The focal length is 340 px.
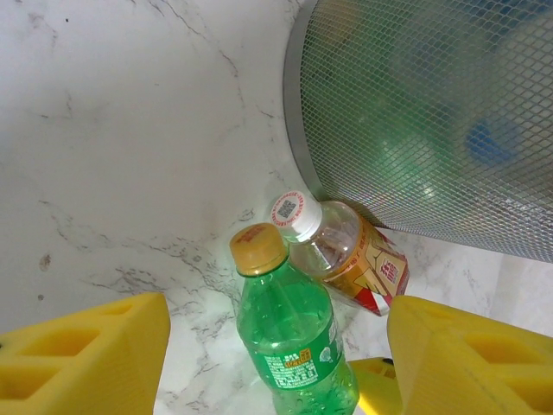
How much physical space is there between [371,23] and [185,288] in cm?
18.6

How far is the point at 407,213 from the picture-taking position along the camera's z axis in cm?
21.8

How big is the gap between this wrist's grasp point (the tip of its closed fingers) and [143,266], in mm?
115

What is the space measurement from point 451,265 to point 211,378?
406mm

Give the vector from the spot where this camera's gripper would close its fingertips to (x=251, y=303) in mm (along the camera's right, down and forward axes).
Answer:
(-14, 26, 99)

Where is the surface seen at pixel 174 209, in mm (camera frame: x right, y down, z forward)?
(-58, 2, 193)

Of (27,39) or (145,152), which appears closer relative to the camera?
(27,39)

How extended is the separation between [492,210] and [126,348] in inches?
6.92

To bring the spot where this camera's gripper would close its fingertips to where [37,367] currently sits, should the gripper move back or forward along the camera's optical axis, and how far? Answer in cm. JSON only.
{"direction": "back", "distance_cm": 3.7}

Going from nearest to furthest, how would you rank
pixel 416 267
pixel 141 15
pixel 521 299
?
pixel 141 15 < pixel 416 267 < pixel 521 299

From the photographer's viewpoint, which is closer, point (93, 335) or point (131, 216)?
point (93, 335)

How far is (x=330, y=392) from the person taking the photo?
0.695 ft

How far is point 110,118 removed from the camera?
166mm

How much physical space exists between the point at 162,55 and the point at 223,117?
0.048 meters

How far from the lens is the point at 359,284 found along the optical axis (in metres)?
0.234

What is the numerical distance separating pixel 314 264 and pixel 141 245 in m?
0.110

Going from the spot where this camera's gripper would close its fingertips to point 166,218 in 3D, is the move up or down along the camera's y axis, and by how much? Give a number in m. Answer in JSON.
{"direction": "up", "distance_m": 0.023}

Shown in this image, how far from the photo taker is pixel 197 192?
0.202m

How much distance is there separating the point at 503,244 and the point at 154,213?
197 mm

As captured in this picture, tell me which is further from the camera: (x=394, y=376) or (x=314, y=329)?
(x=394, y=376)

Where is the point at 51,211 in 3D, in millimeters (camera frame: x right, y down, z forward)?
(-102, 2, 153)

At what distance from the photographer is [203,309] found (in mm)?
212

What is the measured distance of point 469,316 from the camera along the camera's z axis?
0.077 metres

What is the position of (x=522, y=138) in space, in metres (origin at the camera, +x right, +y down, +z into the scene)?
(0.104, -0.028, 0.141)

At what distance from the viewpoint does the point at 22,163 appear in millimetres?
144

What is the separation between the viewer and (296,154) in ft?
0.820

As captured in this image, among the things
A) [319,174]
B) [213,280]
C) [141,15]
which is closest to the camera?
[141,15]
